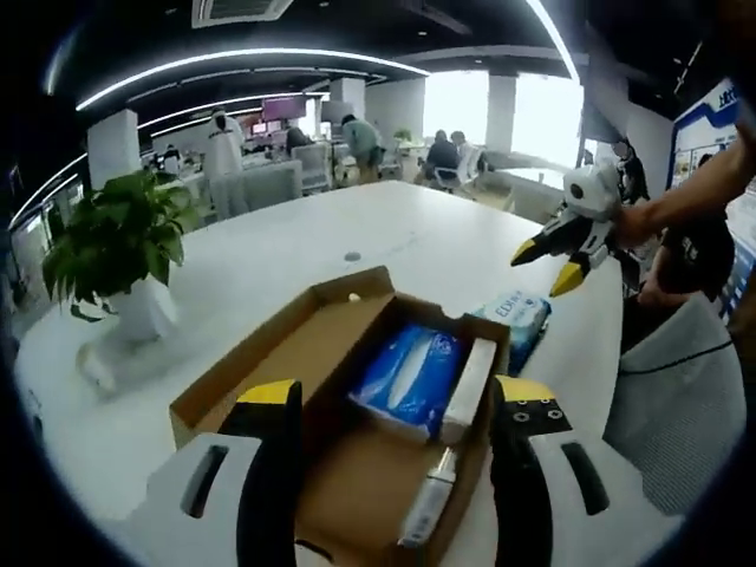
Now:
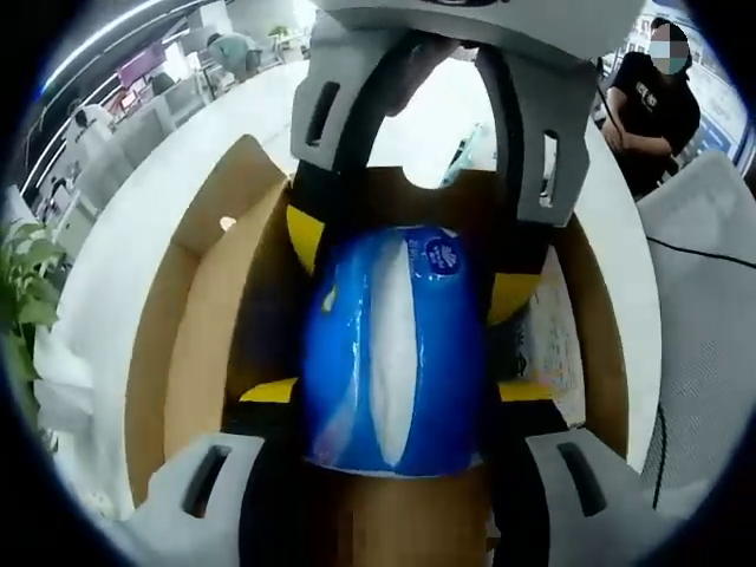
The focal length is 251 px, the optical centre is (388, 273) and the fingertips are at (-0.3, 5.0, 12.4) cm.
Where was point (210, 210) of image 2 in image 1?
[346, 287]
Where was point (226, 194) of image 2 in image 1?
[360, 285]
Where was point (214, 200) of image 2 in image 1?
[352, 284]
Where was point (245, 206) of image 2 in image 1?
[366, 293]
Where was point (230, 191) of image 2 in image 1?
[363, 285]
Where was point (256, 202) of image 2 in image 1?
[374, 295]
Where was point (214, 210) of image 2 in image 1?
[348, 288]
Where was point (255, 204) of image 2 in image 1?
[372, 296]
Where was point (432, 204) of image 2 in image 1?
[450, 325]
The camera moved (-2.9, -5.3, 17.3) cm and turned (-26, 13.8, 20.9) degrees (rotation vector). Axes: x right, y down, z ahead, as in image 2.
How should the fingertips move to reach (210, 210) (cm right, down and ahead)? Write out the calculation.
Match in image 1: (346, 287)
Lens distortion: too large to triangulate
Depth by eye ≈ 14.9 cm
Right of the camera ≈ -13.3 cm
Down from the camera ≈ -4.7 cm
From the fingertips = (right, down, depth) − fingertips = (-13.3, -4.7, 14.9) − (-0.3, 5.0, 12.4) = (-13.0, -9.7, 2.5) cm
Would closing now pinch that exact spot? no
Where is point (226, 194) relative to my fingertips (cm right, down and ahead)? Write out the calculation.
Match in image 1: (360, 285)
Lens distortion: too large to triangulate
Depth by eye ≈ 13.7 cm
Right of the camera ≈ -10.9 cm
Down from the camera ≈ -5.4 cm
From the fingertips = (right, down, depth) − fingertips = (-10.9, -5.4, 13.7) − (-0.3, 5.0, 12.4) = (-10.6, -10.4, 1.3) cm
Would closing now pinch that exact spot? no
